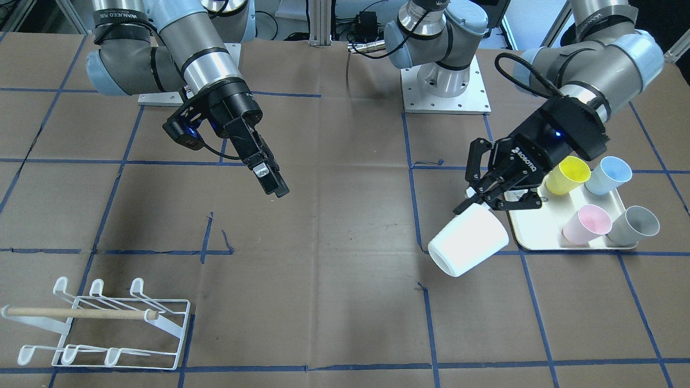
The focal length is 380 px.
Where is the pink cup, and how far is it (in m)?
(594, 223), 0.874 m
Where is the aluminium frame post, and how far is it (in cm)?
(320, 10), 108.8 cm
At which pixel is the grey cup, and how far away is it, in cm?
(635, 223), 88.2 cm
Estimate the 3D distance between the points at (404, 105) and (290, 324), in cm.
67.1
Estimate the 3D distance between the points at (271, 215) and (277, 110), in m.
0.327
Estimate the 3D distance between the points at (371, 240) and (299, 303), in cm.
21.4
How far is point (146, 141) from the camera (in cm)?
98.9
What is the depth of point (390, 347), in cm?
76.5
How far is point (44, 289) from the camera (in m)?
0.778
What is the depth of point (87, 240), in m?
0.840
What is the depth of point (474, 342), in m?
0.774
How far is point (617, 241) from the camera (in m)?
0.885
